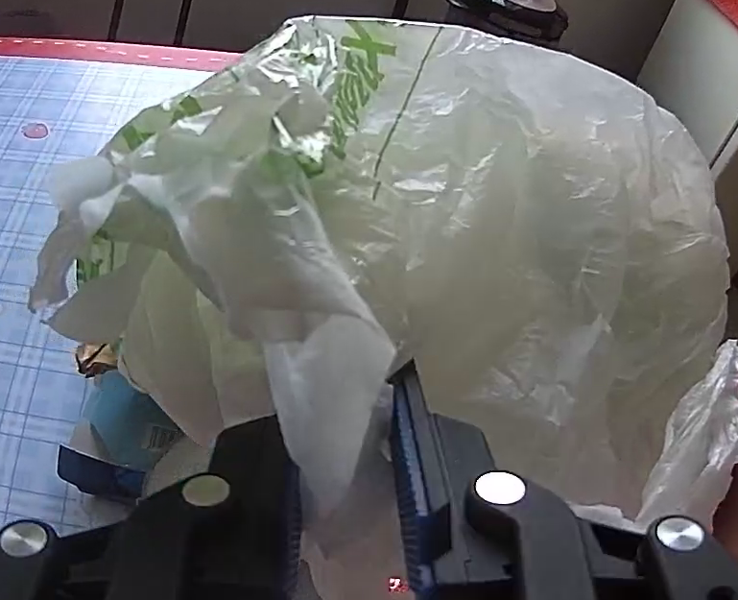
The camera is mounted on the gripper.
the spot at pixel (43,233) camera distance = 41 centimetres
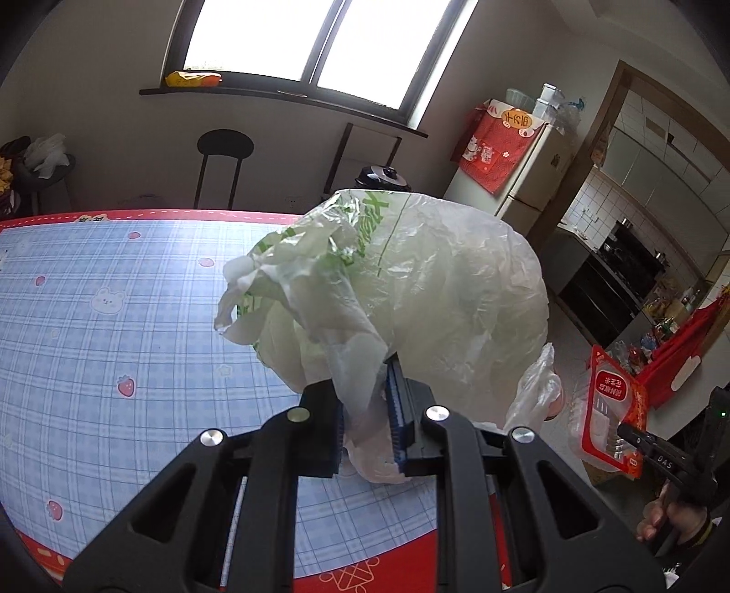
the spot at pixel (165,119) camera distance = 80 centimetres
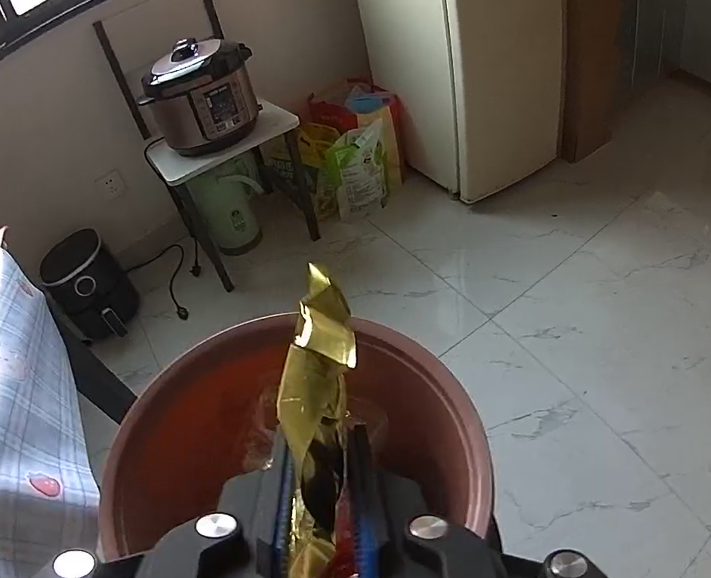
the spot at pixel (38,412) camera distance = 32 centimetres
